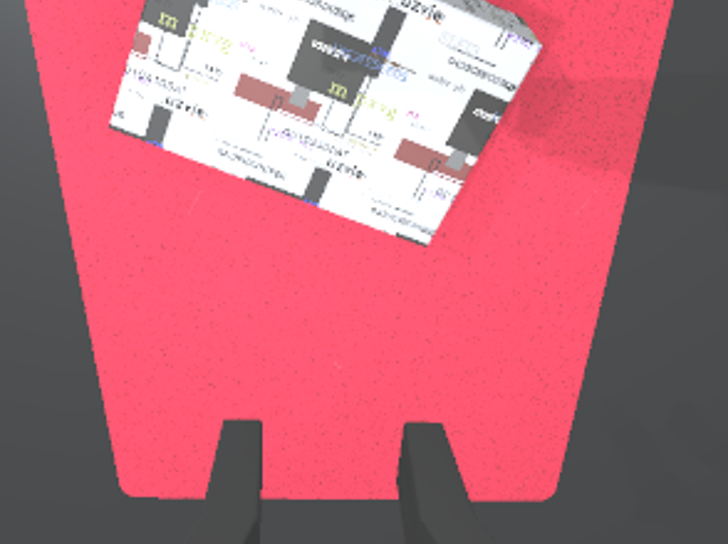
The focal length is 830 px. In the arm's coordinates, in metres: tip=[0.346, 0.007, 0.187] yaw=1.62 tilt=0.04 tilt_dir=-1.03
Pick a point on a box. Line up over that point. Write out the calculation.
Box: at (315, 63)
Spot straight below the gripper: (327, 91)
Offset right in the picture ≈ -0.006 m
Offset up in the picture ≈ 0.010 m
Picture right, in the arm's axes = (cos(yaw), sin(yaw)) = (cos(1.62), sin(1.62)) = (-0.049, 0.999)
Picture up, in the arm's axes = (-sin(yaw), cos(yaw)) = (-0.999, -0.049)
Move = offset right × picture right + offset up × picture up = -0.006 × (-0.049, 0.999) + 0.010 × (-0.999, -0.049) = (-0.010, -0.006) m
New position = tip + move = (0.346, 0.007) + (-0.010, -0.006) = (0.336, 0.001) m
Distance to move = √((-0.010)² + (-0.006)²) = 0.012 m
Lined up already (within 0.02 m)? 0.012 < 0.02, so yes
